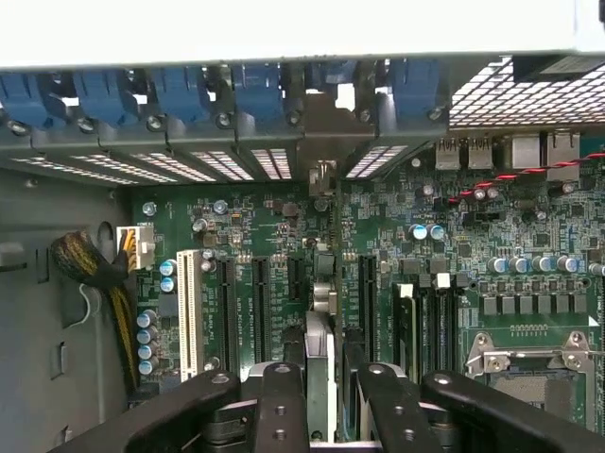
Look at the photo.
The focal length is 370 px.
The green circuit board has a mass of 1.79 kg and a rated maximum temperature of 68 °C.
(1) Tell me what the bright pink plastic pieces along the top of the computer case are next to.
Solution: Those plastic pieces are blue, not pink; they're next to the metal slot covers.
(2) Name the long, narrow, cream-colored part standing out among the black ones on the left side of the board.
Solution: An expansion slot
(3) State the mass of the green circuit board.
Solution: The green circuit board has a mass of 1.79 kg.
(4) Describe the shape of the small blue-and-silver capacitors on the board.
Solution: They are short cylinders with round tops.
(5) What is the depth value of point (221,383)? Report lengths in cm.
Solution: 9.8 cm
